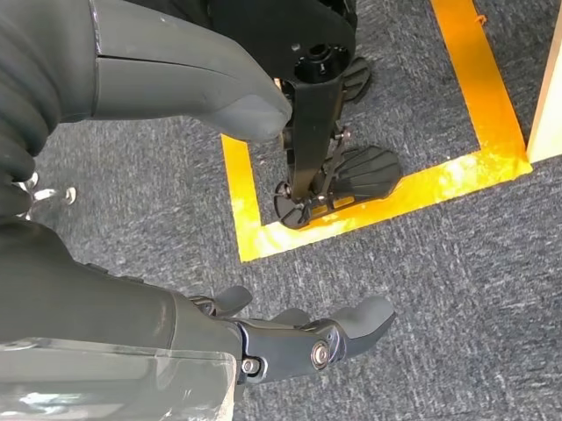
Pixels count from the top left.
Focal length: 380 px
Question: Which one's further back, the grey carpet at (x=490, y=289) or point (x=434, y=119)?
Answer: Point (x=434, y=119), by depth.

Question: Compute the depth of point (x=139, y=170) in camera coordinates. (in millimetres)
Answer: About 967 mm from the camera.

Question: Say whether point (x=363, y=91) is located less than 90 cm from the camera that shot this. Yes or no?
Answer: yes

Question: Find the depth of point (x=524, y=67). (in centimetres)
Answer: Somewhere near 58.3 cm.

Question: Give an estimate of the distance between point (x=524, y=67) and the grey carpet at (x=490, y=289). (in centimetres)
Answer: ~35.3 cm

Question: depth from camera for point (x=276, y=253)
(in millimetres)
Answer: Around 733 mm.

